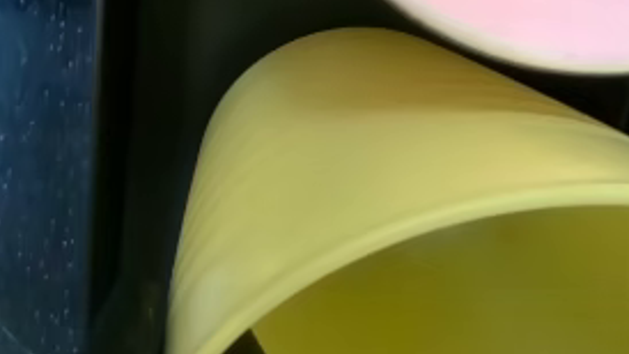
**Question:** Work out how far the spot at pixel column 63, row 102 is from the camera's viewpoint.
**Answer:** approximately 15.0 centimeters

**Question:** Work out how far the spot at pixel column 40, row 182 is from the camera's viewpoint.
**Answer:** approximately 15.5 centimeters

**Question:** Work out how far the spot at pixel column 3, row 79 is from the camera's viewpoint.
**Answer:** approximately 14.4 centimeters

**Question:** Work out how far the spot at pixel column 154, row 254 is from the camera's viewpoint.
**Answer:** approximately 16.9 centimeters

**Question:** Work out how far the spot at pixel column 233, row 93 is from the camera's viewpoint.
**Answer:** approximately 15.1 centimeters

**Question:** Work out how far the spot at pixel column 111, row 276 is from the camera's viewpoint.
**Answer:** approximately 16.9 centimeters

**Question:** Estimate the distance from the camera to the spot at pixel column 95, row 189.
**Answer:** approximately 15.8 centimeters

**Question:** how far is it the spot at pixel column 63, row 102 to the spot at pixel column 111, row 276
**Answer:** approximately 4.4 centimeters

